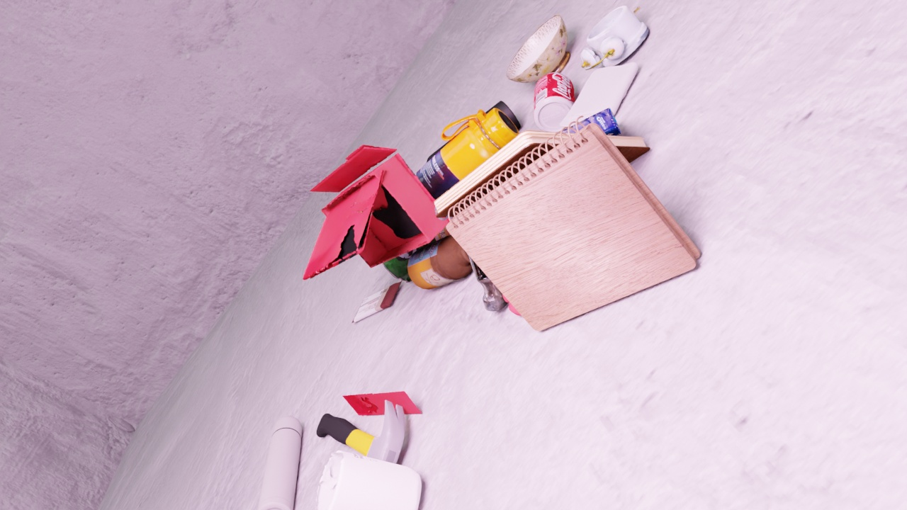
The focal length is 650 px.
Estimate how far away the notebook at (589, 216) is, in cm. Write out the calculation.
Edges: (523, 155), (634, 294)
Physical size across the view ~ 17.6 cm
Apparent size = sqrt((634 - 523)**2 + (294 - 155)**2) = 178 px
Distance = focal length * physical size / apparent size = 650 * 17.6 / 178 = 64.3 cm
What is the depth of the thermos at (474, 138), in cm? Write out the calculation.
Edges: (421, 181), (511, 110)
Physical size across the view ~ 21.0 cm
Apparent size = sqrt((511 - 421)**2 + (181 - 110)**2) = 115 px
Distance = focal length * physical size / apparent size = 650 * 21.0 / 115 = 118.7 cm
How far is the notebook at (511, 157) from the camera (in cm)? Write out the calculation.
Edges: (434, 201), (644, 139)
Physical size across the view ~ 25.0 cm
Apparent size = sqrt((644 - 434)**2 + (201 - 139)**2) = 219 px
Distance = focal length * physical size / apparent size = 650 * 25.0 / 219 = 74.2 cm
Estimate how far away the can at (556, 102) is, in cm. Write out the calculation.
Edges: (554, 72), (554, 132)
Physical size across the view ~ 9.4 cm
Apparent size = 132 - 72 = 60 px
Distance = focal length * physical size / apparent size = 650 * 9.4 / 60 = 101.8 cm
